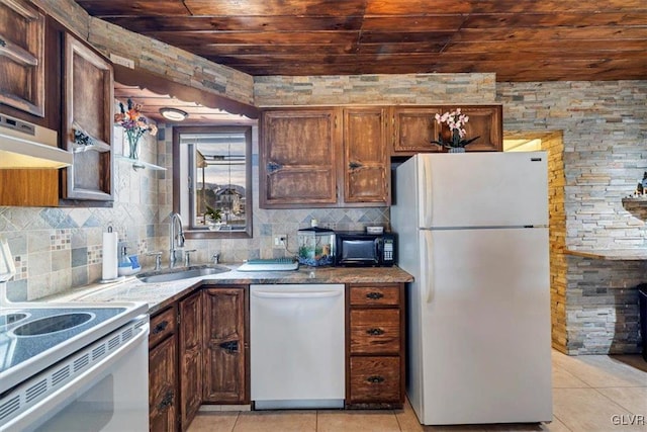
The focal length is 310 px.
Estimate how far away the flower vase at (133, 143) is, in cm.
221.9
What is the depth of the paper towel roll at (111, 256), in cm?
198.5
